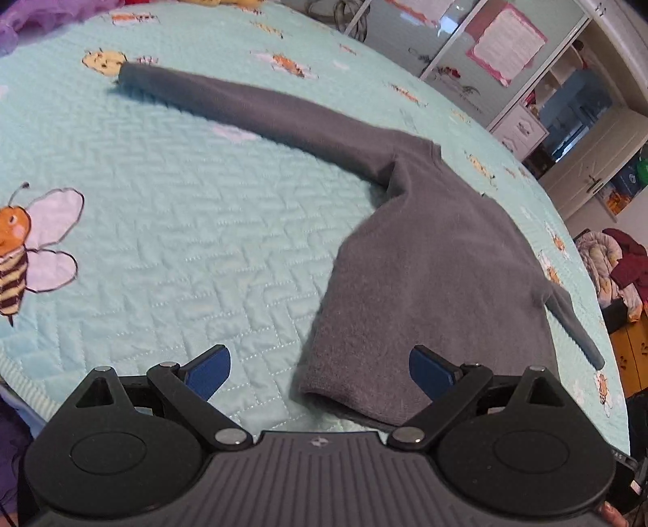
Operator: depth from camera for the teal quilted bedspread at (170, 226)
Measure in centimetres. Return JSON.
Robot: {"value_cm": 19.4}
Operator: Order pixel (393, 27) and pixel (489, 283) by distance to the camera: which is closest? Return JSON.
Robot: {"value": "pixel (489, 283)"}
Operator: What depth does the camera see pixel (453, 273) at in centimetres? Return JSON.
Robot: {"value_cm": 32.4}
